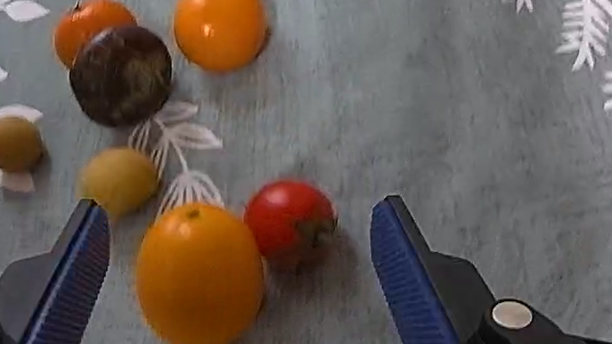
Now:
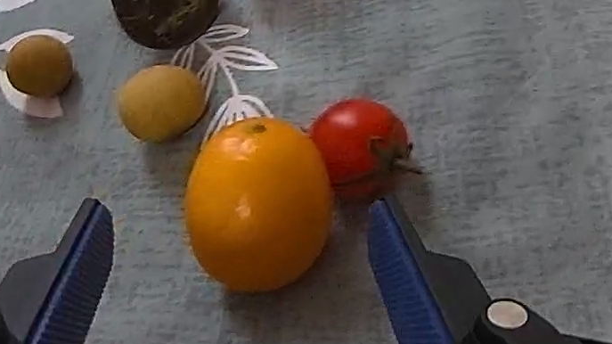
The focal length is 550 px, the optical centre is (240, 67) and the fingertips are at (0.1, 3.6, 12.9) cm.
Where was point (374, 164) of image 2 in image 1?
[299, 240]
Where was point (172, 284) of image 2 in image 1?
[132, 342]
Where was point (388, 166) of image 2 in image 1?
[312, 242]
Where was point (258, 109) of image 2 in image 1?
[206, 185]
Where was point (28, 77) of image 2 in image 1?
[2, 155]
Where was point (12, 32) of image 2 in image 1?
out of view
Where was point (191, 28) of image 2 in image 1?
[144, 109]
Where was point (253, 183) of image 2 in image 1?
[189, 262]
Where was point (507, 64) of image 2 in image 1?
[431, 136]
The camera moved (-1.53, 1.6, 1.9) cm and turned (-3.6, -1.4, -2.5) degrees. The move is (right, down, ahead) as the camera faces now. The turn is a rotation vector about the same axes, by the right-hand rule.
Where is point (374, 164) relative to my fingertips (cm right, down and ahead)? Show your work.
Same point in image 1: (299, 240)
Lens distortion: small
Corrected for the turn = (299, 240) rotated by (3.6, 1.4, 2.5) degrees = (305, 206)
Parallax in x = 305 - 374 = -69 px
Pixels from centre = 305 - 240 = 65 px
Depth = (focal length * move right - pixels from centre * move ahead) / parallax = (550 * (-1.53) - 65 * 1.9) / (-69) = (-841.5 - 123.5) / (-69) = -965 / (-69) = 14.0 cm
Right of the camera: about 3.5 cm
Down from the camera: about 2.6 cm
From the fingertips = (right, down, depth) - fingertips = (3.5, 2.6, 14.0) - (0.1, 3.6, 12.9) = (3.4, -1.0, 1.1) cm
Would the fingertips close on that exact spot? maybe
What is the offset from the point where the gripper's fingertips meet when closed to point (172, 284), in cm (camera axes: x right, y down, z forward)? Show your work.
Same point in image 1: (132, 342)
Lens distortion: too large to triangulate
Estimated depth: about 14.8 cm
Right of the camera: about -2.0 cm
Down from the camera: about 6.2 cm
From the fingertips = (right, down, depth) - fingertips = (-2.0, 6.2, 14.8) - (0.1, 3.6, 12.9) = (-2.1, 2.6, 1.9) cm
Would the fingertips close on that exact spot? no
